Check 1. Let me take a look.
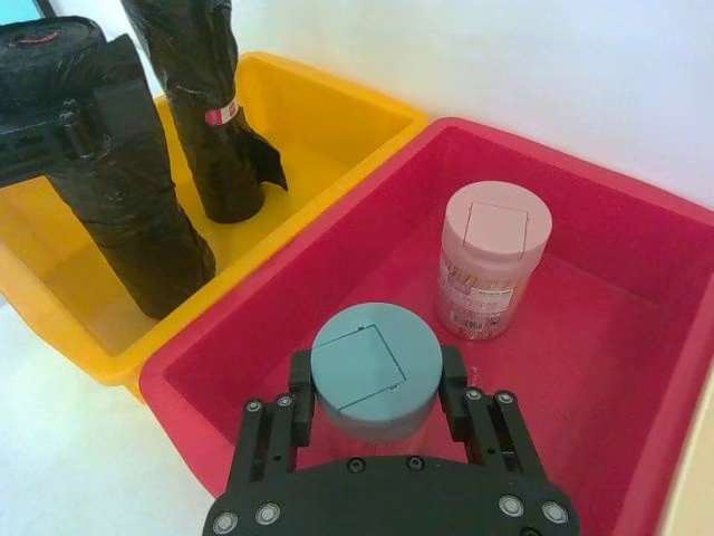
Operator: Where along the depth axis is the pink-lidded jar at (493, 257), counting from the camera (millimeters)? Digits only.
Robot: 197
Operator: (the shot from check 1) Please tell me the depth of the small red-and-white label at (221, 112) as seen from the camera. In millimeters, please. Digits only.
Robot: 257
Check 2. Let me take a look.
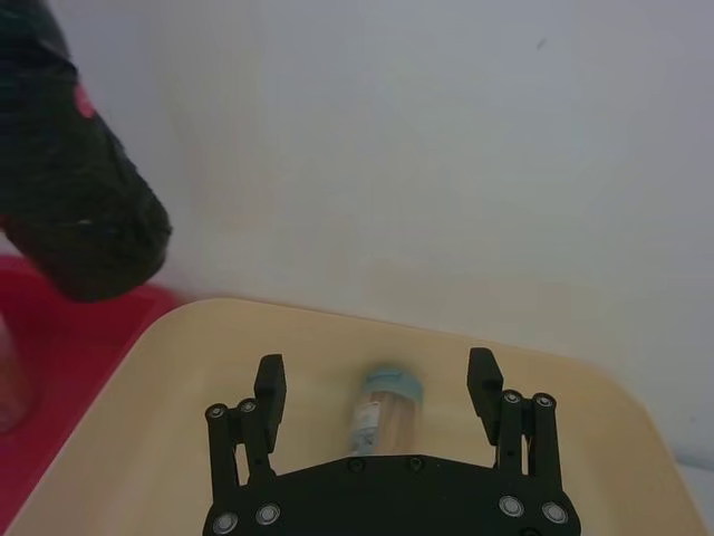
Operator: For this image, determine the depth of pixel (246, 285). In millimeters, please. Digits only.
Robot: 339
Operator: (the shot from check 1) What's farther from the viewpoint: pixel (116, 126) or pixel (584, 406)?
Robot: pixel (584, 406)
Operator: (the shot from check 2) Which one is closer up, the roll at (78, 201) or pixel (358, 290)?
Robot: roll at (78, 201)
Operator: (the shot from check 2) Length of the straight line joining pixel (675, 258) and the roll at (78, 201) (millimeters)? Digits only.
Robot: 320
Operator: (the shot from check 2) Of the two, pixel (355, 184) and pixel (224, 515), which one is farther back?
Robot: pixel (355, 184)
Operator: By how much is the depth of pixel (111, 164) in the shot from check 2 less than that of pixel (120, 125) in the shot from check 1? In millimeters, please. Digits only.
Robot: 27
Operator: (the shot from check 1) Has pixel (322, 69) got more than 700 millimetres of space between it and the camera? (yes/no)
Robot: no
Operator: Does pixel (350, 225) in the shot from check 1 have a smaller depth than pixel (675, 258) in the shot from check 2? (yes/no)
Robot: yes
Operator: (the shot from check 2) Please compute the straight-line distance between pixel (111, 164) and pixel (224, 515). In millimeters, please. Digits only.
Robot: 112
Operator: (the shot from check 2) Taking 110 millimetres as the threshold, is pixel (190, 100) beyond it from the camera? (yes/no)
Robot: yes
